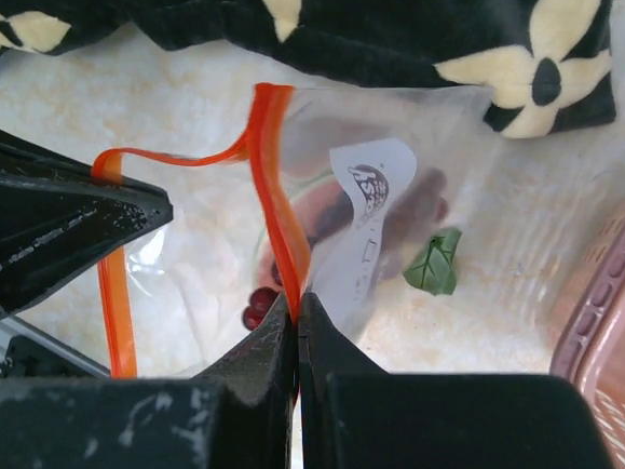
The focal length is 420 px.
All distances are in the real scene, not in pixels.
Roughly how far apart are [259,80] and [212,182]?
0.115m

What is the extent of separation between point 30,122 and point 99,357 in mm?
304

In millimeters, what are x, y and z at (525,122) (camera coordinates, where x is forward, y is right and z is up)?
(307, 154, 81)

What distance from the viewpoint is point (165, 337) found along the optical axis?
46.3 cm

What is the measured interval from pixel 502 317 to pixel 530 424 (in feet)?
1.195

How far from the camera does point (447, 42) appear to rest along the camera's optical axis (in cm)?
27.8

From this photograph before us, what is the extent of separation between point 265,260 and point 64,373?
11.60 inches

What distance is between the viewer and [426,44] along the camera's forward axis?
0.288 metres

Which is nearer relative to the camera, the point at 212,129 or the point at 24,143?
the point at 24,143

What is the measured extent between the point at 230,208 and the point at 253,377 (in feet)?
1.239

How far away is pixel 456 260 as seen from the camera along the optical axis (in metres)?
0.373

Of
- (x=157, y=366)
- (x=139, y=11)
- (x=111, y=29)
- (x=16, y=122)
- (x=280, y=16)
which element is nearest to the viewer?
(x=280, y=16)

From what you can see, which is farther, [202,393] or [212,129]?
[212,129]

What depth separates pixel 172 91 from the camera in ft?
1.511

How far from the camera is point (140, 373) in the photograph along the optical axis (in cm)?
47.3

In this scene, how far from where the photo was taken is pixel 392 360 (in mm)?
388

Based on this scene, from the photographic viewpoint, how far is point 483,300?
366 mm

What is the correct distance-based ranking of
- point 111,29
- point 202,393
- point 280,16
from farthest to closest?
1. point 111,29
2. point 280,16
3. point 202,393

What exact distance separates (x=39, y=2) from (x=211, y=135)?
0.192 m

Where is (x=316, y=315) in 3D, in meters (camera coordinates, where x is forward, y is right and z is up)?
(0.114, 0.001, -0.022)

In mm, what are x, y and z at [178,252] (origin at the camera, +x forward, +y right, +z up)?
(458, -146, -19)

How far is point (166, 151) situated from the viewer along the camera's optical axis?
46.3cm

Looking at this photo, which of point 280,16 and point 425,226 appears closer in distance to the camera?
point 280,16
